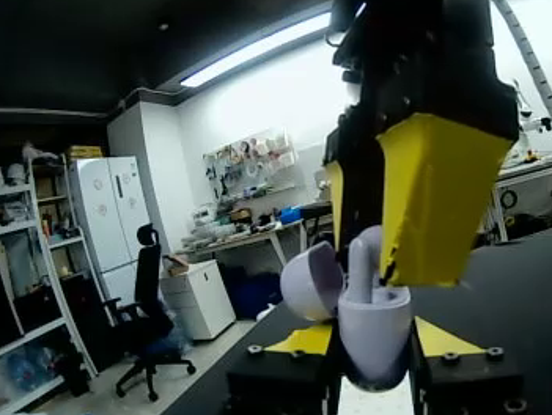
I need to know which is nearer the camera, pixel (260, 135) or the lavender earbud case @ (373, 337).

lavender earbud case @ (373, 337)

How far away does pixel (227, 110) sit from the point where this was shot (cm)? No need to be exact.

371

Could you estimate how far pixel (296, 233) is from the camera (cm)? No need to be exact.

308

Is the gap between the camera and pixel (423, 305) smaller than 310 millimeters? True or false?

false

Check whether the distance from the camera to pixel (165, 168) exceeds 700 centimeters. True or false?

false

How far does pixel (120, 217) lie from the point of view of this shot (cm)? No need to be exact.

319

